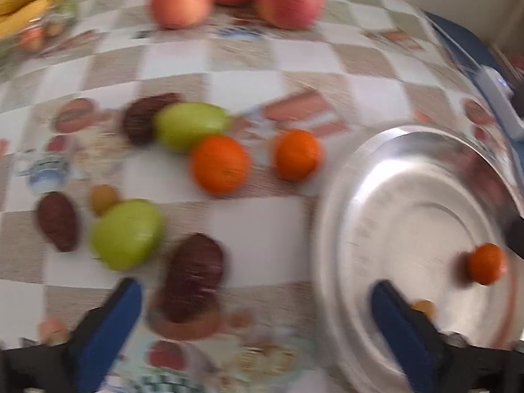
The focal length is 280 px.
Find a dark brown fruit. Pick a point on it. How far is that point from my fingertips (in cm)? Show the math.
Where the fingertips would meet: pixel (253, 271), depth ≈ 13.1 cm
Dark brown fruit: pixel (195, 276), depth ≈ 14.9 cm
Ahead = object depth − fingertip depth = 14.9 − 13.1 = 1.8 cm
Right of the fingertips ≈ -3.2 cm
Down from the fingertips ≈ 0.9 cm
Straight-line distance = √(ahead² + right² + down²) = √(1.8² + (-3.2)² + 0.9²) = 3.8 cm
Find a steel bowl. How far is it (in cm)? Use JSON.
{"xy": [393, 161], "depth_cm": 20.9}
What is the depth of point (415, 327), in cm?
7.2
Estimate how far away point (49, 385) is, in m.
0.043
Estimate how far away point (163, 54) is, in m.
0.249
